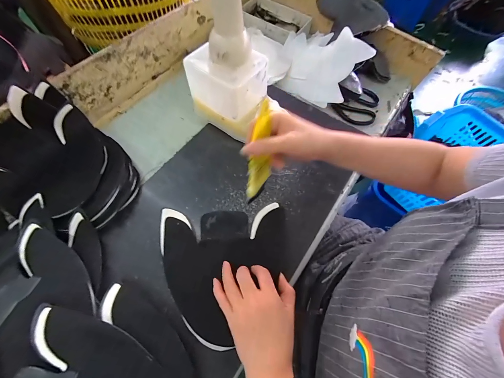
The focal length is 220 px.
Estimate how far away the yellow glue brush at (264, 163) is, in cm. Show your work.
Opposite edges: (269, 97), (249, 203)
Actual size parallel to the image plane ≈ 14.7 cm
Size in pixels = √((269 - 249)² + (203 - 97)²) = 108 px
Distance from the camera = focal length · actual size / size in pixels = 220 · 14.7 / 108 = 29.9 cm
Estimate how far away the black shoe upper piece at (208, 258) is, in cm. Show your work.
Opposite edges: (276, 202), (213, 349)
Actual size parallel to the image plane ≈ 23.8 cm
Size in pixels = √((276 - 213)² + (349 - 202)²) = 160 px
Distance from the camera = focal length · actual size / size in pixels = 220 · 23.8 / 160 = 32.7 cm
